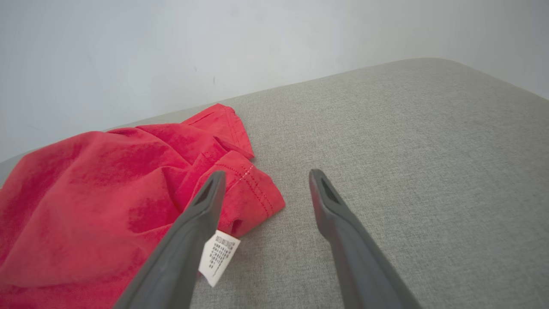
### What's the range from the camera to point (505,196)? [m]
0.144 metres

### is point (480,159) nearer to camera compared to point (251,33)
yes

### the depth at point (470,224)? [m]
0.136 metres

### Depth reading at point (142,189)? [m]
0.166 metres

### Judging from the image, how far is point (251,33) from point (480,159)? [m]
0.497 metres

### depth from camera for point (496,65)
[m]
0.527 metres

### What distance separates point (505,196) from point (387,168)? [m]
0.081 metres

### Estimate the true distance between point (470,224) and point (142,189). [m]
0.241 metres

